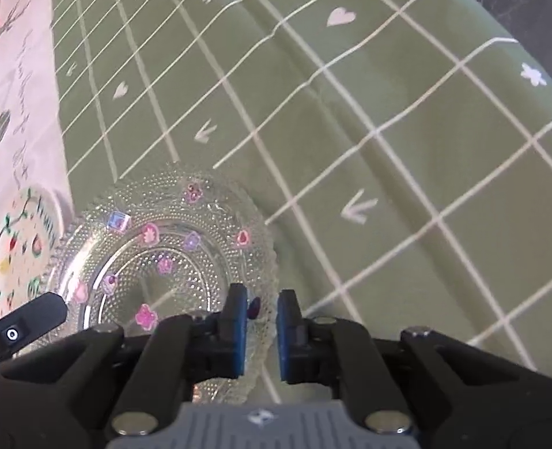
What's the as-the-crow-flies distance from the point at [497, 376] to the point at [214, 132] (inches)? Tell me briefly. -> 8 in
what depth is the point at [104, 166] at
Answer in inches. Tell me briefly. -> Estimated at 11 in.
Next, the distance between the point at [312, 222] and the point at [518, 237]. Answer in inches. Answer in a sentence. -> It comes to 4 in.
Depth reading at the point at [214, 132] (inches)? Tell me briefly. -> Close to 9 in.
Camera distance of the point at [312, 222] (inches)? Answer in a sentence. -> The depth is 8 in.
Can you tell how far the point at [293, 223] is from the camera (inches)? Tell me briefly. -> 8 in.
